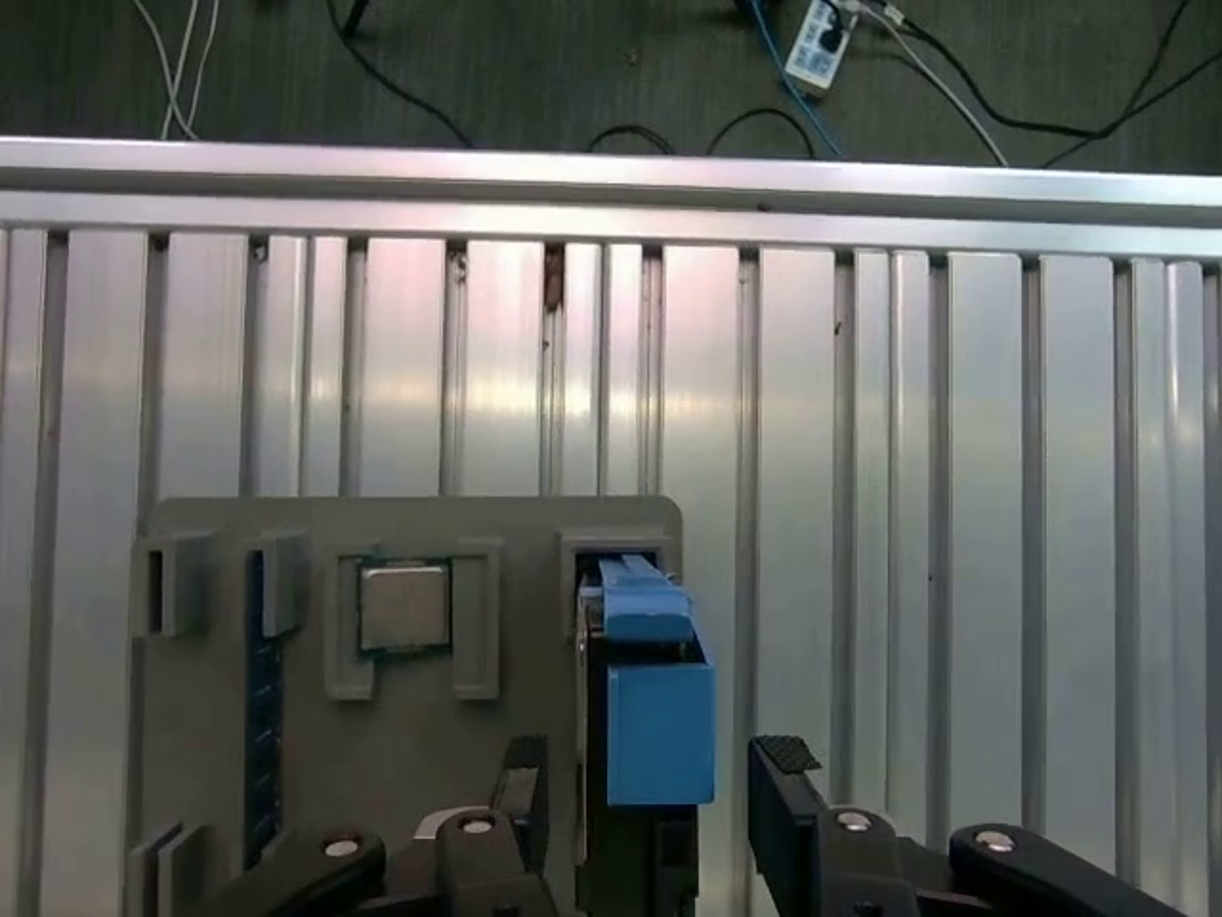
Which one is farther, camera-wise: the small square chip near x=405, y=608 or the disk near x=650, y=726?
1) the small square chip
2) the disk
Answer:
1
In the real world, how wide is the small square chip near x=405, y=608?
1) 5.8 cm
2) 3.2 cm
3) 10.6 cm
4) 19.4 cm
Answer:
2
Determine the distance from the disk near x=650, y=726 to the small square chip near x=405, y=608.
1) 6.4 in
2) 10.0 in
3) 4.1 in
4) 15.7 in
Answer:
1
